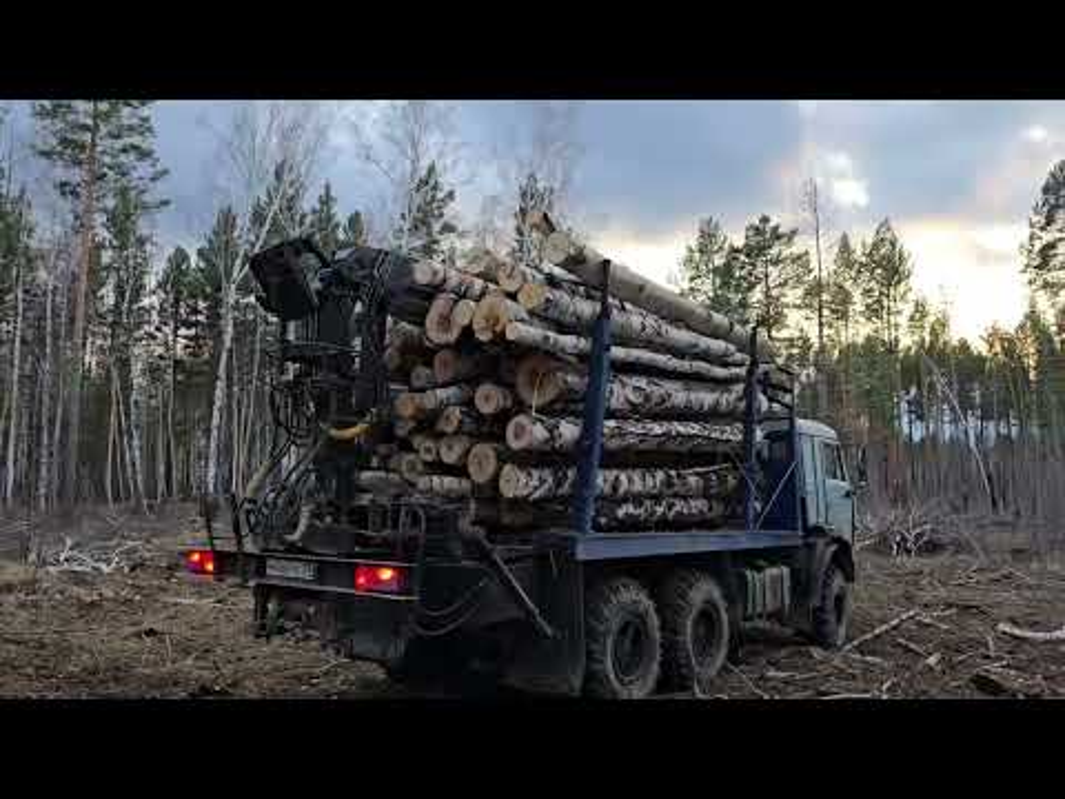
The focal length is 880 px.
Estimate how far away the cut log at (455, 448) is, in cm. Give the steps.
Endpoints: (437, 444), (473, 444)
Physical size ≈ 29.3 cm
Apparent size = 473 - 437 = 36 px
Distance = focal length * physical size / apparent size = 880 * 29.3 / 36 = 716.2 cm
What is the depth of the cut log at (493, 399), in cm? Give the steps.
Endpoints: (472, 399), (512, 399)
Physical size ≈ 32.9 cm
Apparent size = 512 - 472 = 40 px
Distance = focal length * physical size / apparent size = 880 * 32.9 / 40 = 723.8 cm
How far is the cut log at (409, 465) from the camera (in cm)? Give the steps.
Endpoints: (394, 454), (421, 477)
Physical size ≈ 30.1 cm
Apparent size = sqrt((421 - 394)^2 + (477 - 454)^2) = 35 px
Distance = focal length * physical size / apparent size = 880 * 30.1 / 35 = 756.8 cm
